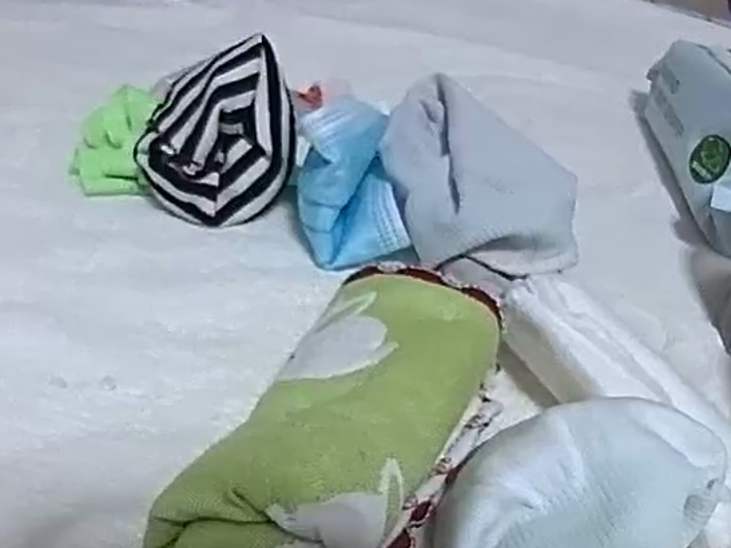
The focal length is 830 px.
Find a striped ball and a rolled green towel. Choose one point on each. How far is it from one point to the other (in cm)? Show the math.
Striped ball: pixel (218, 130), depth ≈ 27.6 cm
Rolled green towel: pixel (334, 441), depth ≈ 17.0 cm
Difference across the image ≈ 10.5 cm
Depth difference = 27.6 - 17.0 = 10.6 cm
Distance = √(difference across the image² + depth difference²) = √(10.5² + 10.6²) = 14.9 cm
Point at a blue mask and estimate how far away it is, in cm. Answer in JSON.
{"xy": [338, 202], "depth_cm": 27.0}
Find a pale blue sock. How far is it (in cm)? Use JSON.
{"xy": [481, 182], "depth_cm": 25.8}
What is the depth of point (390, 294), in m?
0.222
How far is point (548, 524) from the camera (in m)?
0.163
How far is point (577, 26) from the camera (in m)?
0.524
